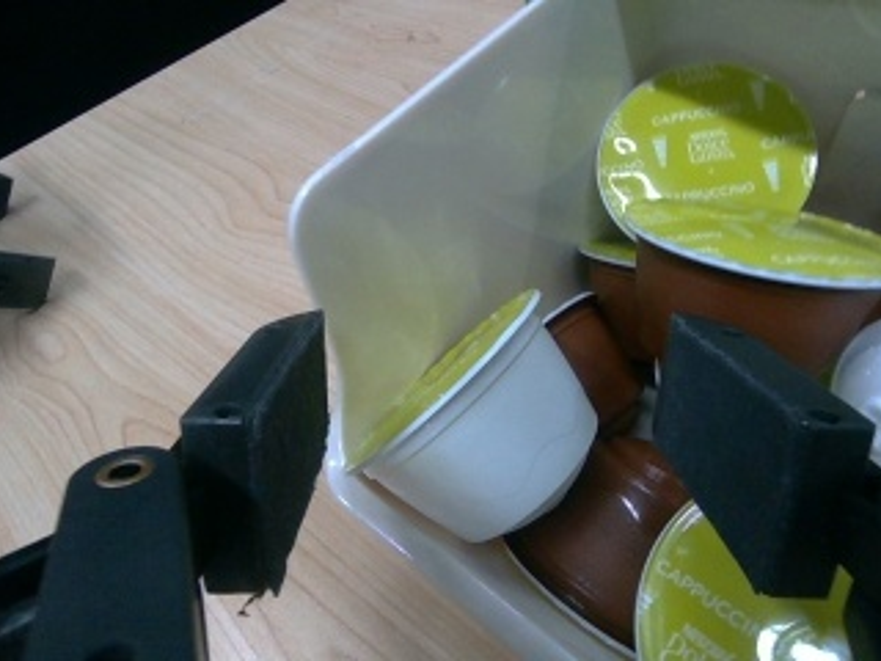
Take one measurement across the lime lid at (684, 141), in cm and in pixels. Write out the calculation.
Physical span ≈ 5.2 cm
Endpoints: (601, 148), (812, 131)
Apparent span = √((812 - 601)² + (148 - 131)²) = 212 px
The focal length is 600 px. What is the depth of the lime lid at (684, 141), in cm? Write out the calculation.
Distance from the camera = focal length · physical span / apparent span = 600 · 5.2 / 212 = 14.7 cm
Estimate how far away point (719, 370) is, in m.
0.08
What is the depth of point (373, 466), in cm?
9.8
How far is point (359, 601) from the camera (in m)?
0.17
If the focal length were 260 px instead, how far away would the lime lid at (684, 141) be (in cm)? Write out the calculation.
Distance from the camera = focal length · physical span / apparent span = 260 · 5.2 / 212 = 6.4 cm
